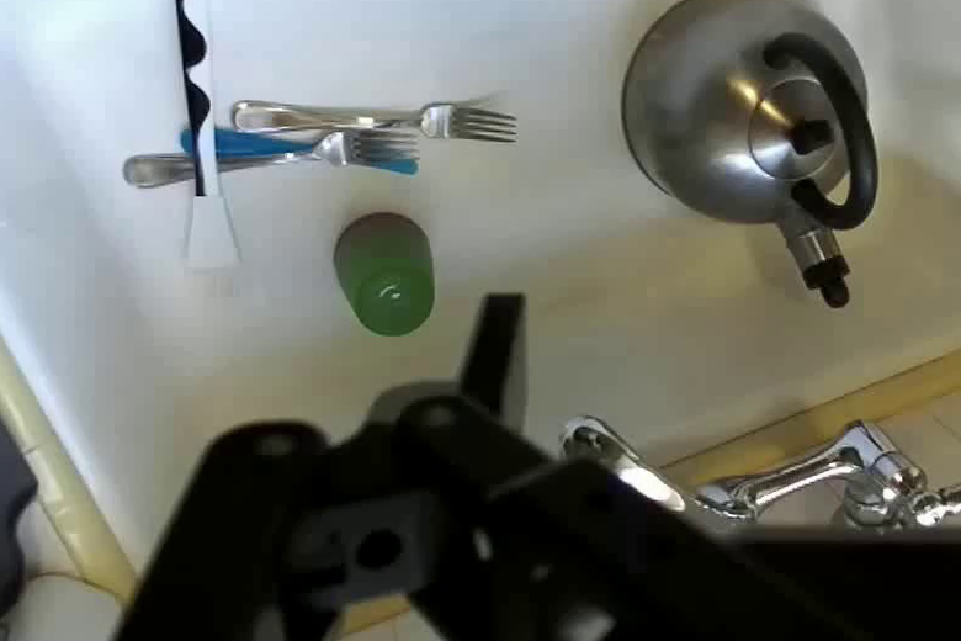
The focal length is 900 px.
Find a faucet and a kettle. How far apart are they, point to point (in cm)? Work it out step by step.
Faucet: at (891, 501), depth ~ 54.9 cm
Kettle: at (743, 100), depth ~ 68.2 cm
Difference in the image plane ~ 27.1 cm
Depth difference = 68.2 - 54.9 = 13.3 cm
Distance = sqrt(difference in the image plane**2 + depth difference**2) = sqrt(27.1**2 + 13.3**2) = 30.2 cm
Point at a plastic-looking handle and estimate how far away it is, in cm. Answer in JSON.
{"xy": [798, 47], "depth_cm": 60.7}
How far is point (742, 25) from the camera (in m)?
0.679
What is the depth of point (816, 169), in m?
0.680
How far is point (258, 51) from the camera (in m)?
0.664
